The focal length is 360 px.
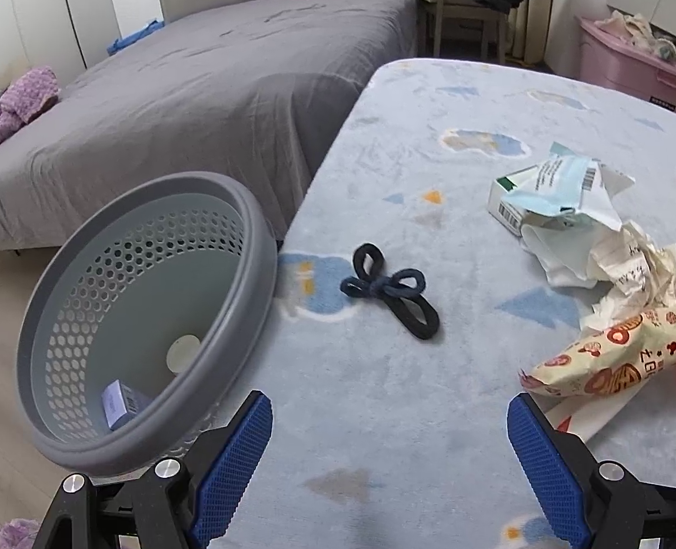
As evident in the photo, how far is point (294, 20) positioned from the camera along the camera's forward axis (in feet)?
2.661

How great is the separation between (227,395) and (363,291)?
99 mm

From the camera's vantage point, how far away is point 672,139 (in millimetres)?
328

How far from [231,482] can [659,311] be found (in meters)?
0.201

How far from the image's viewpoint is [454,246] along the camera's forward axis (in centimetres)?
23.6

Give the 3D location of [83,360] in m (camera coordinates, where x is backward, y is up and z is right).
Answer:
(-0.304, -0.082, -0.272)

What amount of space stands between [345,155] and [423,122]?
10.2 centimetres

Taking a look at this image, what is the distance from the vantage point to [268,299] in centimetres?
21.8

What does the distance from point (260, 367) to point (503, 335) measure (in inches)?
5.50

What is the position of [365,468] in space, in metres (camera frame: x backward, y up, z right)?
(-0.153, -0.091, 0.011)

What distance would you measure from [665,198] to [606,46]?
1.129 meters

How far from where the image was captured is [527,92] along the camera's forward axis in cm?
40.7

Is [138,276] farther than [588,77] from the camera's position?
No

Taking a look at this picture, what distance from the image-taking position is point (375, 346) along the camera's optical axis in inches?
7.69

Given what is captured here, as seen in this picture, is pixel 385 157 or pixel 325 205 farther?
pixel 385 157

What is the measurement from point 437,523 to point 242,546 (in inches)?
3.70

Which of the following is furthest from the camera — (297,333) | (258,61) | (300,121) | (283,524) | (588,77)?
(588,77)

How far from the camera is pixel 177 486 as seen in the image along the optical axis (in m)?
0.068

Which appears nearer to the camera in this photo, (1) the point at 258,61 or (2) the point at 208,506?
(2) the point at 208,506

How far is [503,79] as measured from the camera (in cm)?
44.2

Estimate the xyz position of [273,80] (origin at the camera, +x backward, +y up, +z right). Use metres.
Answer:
(-0.442, 0.265, -0.097)

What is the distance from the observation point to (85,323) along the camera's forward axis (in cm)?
31.7

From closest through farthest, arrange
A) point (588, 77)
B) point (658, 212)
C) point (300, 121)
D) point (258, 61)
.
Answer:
point (658, 212)
point (300, 121)
point (258, 61)
point (588, 77)
